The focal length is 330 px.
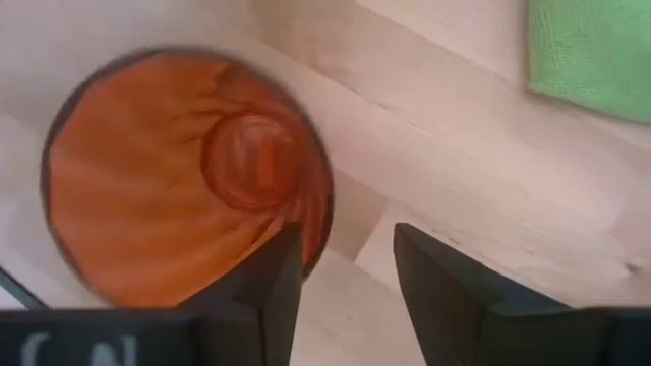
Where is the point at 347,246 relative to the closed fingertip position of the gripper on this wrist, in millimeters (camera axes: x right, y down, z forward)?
(2, 21, 96)

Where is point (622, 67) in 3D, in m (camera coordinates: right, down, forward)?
(0.144, -0.056, 0.160)

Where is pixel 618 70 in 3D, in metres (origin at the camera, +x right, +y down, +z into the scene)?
(0.143, -0.055, 0.161)

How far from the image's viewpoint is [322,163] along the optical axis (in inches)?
8.11

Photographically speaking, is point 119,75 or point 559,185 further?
point 119,75

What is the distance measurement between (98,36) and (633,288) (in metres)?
0.371

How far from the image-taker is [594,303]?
0.181m

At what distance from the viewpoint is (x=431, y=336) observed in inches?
3.19

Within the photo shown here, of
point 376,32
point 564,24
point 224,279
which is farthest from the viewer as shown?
point 376,32

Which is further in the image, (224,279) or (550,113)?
(550,113)

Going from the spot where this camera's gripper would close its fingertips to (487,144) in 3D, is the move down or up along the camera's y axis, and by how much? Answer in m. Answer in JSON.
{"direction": "up", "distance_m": 0.040}

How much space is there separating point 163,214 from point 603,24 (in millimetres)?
272

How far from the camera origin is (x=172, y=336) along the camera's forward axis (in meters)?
0.035

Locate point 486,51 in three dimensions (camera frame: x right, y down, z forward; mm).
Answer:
(90, -74, 186)

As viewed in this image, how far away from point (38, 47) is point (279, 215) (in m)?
0.224

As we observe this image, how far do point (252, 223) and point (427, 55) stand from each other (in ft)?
0.486

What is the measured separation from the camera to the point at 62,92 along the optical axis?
24.2cm

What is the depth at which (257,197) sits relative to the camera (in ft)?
0.699

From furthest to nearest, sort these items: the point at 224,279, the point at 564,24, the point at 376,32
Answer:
the point at 376,32
the point at 564,24
the point at 224,279

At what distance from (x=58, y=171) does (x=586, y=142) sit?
34.5 cm

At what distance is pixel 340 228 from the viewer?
20.6 centimetres

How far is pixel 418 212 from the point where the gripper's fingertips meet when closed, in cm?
9.8

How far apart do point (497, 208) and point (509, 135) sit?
0.137ft

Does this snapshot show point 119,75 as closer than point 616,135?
No

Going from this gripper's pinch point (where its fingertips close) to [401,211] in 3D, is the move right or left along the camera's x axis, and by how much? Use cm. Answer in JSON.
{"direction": "right", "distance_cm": 3.4}

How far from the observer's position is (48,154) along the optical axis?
24.6 centimetres

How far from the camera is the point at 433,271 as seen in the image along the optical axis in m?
0.079
